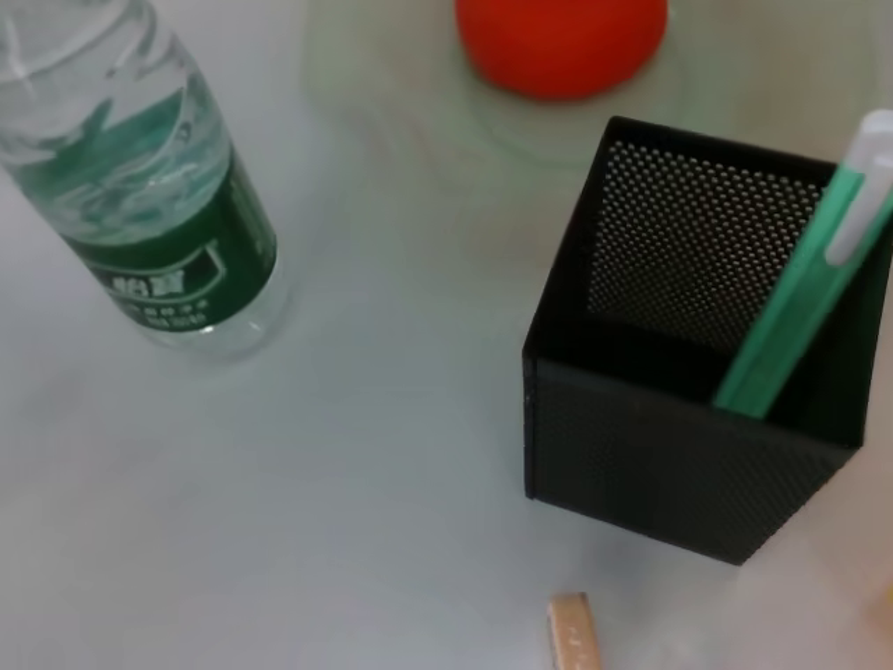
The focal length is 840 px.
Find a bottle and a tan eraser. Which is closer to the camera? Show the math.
Bottle: at (116, 145), depth ~ 21.7 cm
Tan eraser: at (572, 627), depth ~ 25.6 cm
Depths: 21.7 < 25.6
Closer to the camera: bottle
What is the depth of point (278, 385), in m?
0.306
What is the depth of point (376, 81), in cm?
37.7
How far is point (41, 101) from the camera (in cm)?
20.5
